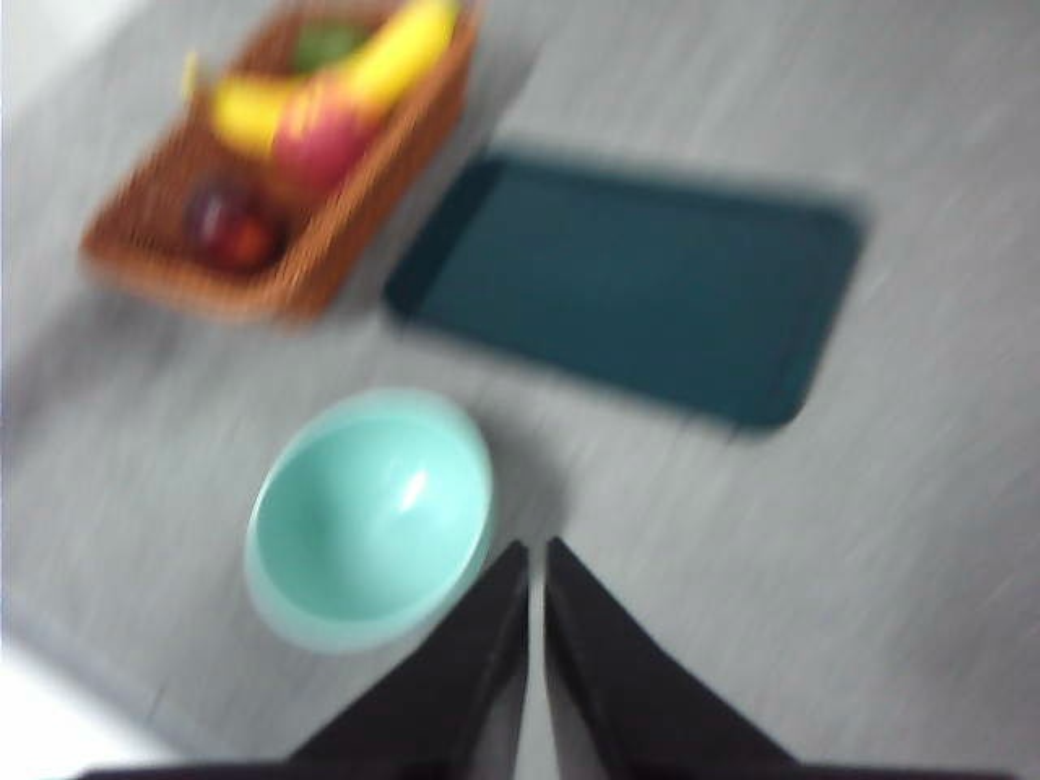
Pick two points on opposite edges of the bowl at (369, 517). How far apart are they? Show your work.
Real size ≈ 12.0 cm
Opposite edges: (249, 521), (493, 521)
Size in the image = 493 - 249 = 244 px
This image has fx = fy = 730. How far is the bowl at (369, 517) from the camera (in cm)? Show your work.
Distance = focal length * real size / size in the image = 730 * 12.0 / 244 = 35.9 cm
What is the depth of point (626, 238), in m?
0.454
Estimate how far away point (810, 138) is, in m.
0.458
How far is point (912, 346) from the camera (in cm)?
37.5
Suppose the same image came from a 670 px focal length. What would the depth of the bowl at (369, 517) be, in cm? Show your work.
Distance = focal length * real size / size in the image = 670 * 12.0 / 244 = 33.0 cm
